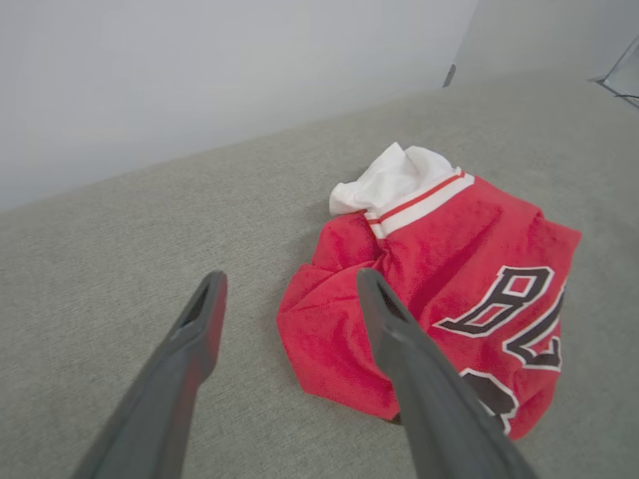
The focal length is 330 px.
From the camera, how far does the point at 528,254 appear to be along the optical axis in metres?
0.230

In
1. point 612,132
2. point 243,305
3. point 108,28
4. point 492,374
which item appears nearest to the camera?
point 492,374

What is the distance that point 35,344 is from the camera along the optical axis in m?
0.223

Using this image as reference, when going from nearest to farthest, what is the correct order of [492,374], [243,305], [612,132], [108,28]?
[492,374] < [243,305] < [108,28] < [612,132]

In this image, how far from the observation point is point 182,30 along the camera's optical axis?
374mm

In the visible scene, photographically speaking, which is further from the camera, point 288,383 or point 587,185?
point 587,185

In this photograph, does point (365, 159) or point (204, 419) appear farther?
point (365, 159)

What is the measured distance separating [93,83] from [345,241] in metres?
0.366

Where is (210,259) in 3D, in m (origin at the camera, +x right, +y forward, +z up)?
(-0.094, 0.277, -0.017)

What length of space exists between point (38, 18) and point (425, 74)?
0.614m

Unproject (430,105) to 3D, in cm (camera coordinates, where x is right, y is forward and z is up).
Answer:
(16.1, 48.6, 19.6)

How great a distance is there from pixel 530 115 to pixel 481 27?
269mm

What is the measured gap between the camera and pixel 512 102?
1.711 ft

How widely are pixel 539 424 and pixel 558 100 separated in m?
0.526

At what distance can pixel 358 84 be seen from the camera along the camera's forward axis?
0.581m

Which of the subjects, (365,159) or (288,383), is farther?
(365,159)

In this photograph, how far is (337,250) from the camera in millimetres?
249

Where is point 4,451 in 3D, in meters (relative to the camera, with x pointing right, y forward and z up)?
(-0.197, 0.184, -0.134)

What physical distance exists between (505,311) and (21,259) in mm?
381

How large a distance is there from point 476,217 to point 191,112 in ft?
1.327

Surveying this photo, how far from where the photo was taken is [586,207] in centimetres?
37.5

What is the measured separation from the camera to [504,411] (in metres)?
0.189

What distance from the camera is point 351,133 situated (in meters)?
0.413
